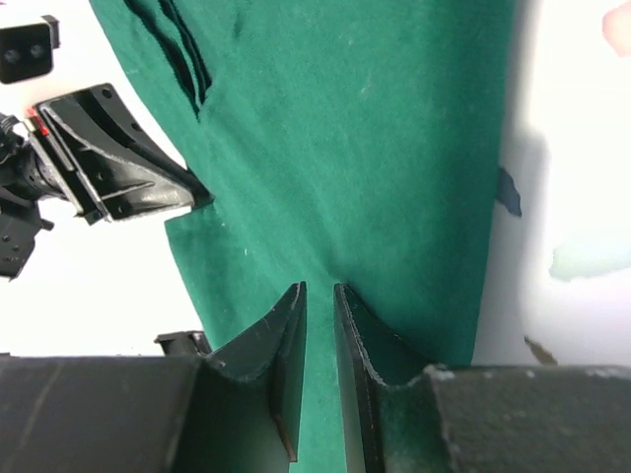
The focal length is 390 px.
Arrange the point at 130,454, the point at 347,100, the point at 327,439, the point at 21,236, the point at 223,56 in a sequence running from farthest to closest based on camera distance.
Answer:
the point at 21,236, the point at 327,439, the point at 223,56, the point at 347,100, the point at 130,454

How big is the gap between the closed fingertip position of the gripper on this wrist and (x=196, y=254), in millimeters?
164

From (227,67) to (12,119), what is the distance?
0.898 feet

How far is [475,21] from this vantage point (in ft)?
0.20

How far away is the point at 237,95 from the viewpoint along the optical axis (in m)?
0.15

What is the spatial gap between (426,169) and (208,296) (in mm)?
230

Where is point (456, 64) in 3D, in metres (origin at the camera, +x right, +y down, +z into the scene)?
(0.023, -0.031, 0.066)

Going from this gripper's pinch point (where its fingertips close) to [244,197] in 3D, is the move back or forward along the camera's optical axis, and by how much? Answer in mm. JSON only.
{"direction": "forward", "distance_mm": 54}

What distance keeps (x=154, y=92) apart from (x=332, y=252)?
0.514ft

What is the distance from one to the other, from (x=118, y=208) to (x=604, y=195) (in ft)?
1.08

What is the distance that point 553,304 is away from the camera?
7.3cm

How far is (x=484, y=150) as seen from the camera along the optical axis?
0.07 metres

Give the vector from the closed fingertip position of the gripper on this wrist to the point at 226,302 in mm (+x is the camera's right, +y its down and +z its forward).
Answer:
(-67, 24, 124)

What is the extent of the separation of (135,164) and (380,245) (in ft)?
0.80

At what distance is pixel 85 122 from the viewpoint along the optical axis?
284 millimetres

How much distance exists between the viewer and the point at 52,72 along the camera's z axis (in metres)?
0.30

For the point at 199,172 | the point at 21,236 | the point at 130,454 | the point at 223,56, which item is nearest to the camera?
the point at 130,454

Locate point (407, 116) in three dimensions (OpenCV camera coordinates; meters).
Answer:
(0.018, -0.026, 0.080)

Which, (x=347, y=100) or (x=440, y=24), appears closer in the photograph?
(x=440, y=24)

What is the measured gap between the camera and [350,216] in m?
0.12

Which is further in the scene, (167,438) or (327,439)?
(327,439)

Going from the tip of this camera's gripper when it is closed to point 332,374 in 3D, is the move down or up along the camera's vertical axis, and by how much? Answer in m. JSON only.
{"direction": "down", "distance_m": 0.043}

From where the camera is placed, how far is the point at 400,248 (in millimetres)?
102

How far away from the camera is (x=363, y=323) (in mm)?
99

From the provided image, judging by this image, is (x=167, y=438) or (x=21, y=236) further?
(x=21, y=236)

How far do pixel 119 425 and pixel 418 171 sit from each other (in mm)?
73

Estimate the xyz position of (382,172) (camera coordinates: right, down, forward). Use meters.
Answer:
(0.015, -0.017, 0.097)
